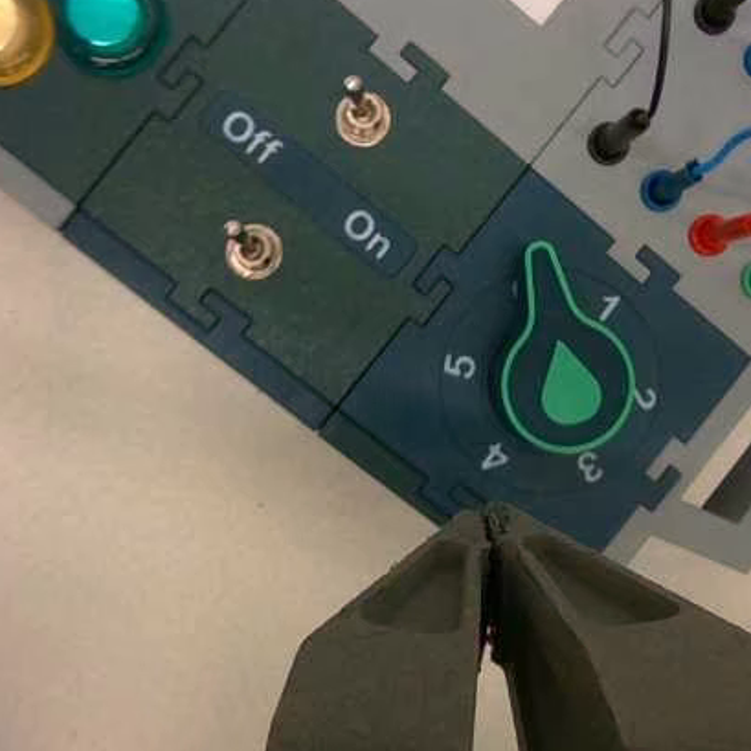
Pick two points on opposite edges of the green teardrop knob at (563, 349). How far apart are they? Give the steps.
True size ≈ 3.8 cm
Opposite edges: (512, 340), (633, 363)
Size in pixels = √((633 - 512)² + (363 - 340)²) = 123 px
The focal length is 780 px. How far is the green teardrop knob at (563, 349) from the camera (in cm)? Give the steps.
Distance from the camera = focal length × true size / size in pixels = 780 × 3.8 / 123 = 24.1 cm
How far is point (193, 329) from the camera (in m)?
0.246
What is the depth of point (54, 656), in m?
0.330
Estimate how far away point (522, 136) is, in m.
0.253
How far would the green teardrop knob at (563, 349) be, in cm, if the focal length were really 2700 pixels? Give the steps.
Distance from the camera = focal length × true size / size in pixels = 2700 × 3.8 / 123 = 83.4 cm
